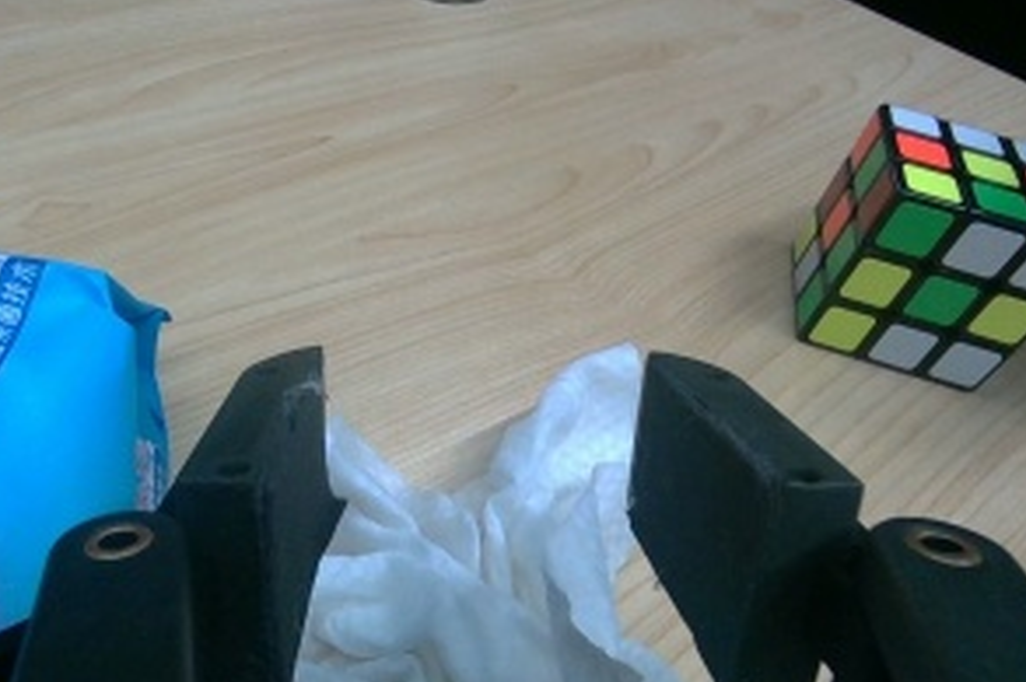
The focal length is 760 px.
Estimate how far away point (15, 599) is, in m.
0.096
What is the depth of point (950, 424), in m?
0.224
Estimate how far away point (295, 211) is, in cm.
25.2
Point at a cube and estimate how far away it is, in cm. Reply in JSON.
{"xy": [950, 239], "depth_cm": 20.4}
